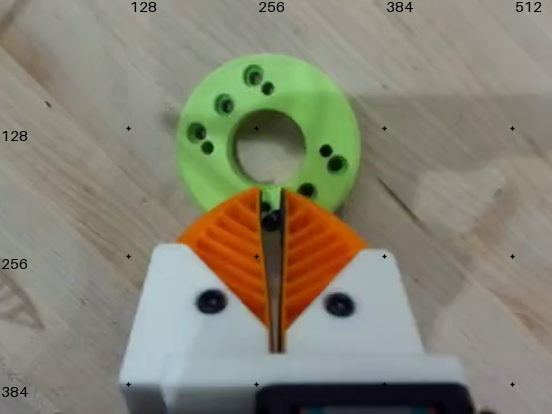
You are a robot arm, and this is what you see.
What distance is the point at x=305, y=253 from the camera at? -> About 16.4 cm.
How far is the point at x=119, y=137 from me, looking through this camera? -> About 22.8 cm.
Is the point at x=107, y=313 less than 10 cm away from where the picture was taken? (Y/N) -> N.
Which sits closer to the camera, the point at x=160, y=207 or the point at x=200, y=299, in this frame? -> The point at x=200, y=299.
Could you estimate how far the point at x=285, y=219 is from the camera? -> About 17.8 cm.
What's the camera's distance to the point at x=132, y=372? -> About 11.4 cm.
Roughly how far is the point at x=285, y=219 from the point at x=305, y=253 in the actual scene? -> About 2.0 cm.
